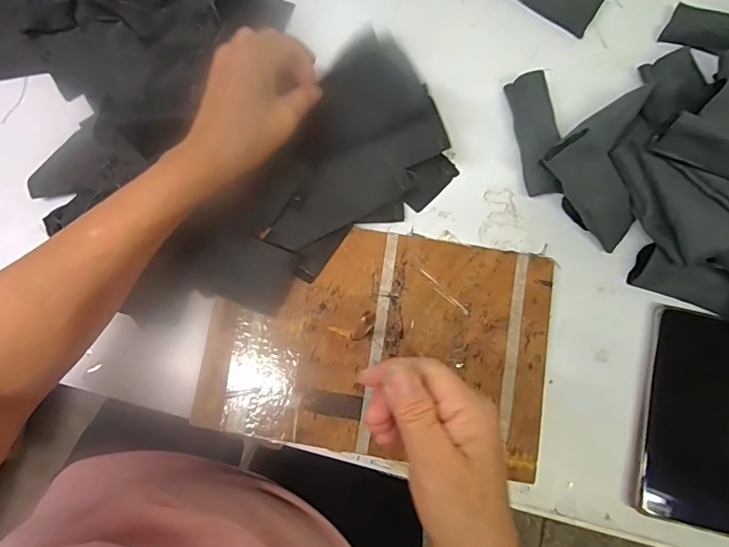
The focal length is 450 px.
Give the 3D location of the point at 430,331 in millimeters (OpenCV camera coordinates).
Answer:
(52, 46, 374)

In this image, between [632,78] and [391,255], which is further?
[632,78]

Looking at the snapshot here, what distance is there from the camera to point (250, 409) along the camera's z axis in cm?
35.8

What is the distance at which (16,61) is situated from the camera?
390 mm

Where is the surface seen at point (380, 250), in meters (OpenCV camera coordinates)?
(0.012, -0.020, 0.381)

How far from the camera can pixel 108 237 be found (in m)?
0.264

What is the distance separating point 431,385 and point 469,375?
128 mm

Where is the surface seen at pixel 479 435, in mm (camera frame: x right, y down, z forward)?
(56, 80, 234)

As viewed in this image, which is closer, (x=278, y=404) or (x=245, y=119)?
(x=245, y=119)

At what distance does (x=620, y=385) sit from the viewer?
390 mm

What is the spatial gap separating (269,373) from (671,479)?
0.334 meters

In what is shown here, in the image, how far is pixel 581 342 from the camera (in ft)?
1.299

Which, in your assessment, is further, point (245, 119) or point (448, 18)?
point (448, 18)

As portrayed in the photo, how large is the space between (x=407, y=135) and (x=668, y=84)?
0.230 meters

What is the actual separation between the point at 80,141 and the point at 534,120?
401 millimetres

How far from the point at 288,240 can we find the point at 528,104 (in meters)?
0.241

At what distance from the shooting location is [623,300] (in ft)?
1.304

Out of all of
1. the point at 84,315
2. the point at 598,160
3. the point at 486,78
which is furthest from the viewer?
the point at 486,78

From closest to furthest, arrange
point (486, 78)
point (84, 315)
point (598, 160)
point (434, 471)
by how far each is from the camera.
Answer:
point (434, 471) → point (84, 315) → point (598, 160) → point (486, 78)

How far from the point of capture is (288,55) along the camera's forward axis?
0.991 ft

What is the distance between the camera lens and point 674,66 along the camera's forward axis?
1.328ft

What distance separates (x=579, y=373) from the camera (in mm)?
394

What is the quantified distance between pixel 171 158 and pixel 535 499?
0.372 meters
